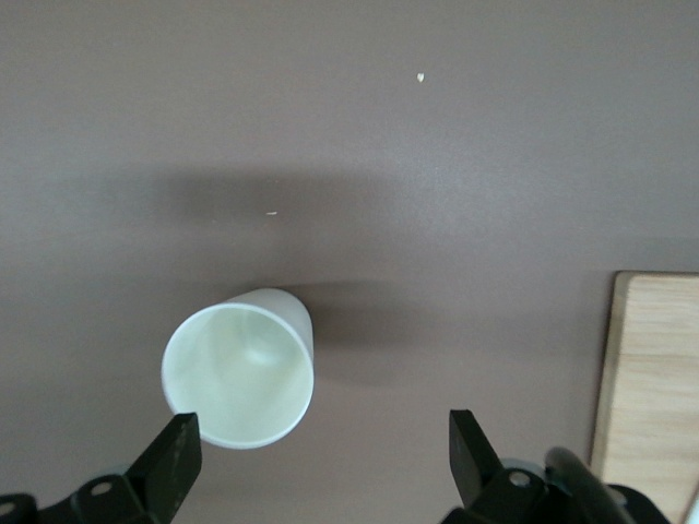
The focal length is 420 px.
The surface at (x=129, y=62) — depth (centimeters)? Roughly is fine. 26 cm
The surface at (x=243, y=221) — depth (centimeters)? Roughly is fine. 28 cm
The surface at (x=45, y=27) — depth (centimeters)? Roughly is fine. 26 cm
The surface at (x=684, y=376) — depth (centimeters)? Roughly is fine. 27 cm
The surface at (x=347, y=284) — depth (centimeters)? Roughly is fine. 28 cm
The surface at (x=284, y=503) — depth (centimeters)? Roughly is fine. 31 cm
